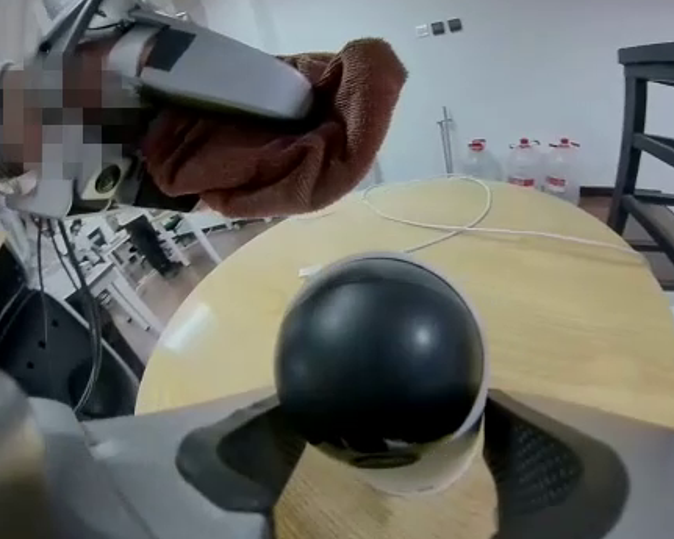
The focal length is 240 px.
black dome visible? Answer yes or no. yes
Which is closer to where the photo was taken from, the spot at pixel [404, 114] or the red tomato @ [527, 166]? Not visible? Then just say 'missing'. missing
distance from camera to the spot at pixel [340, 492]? 0.100 metres
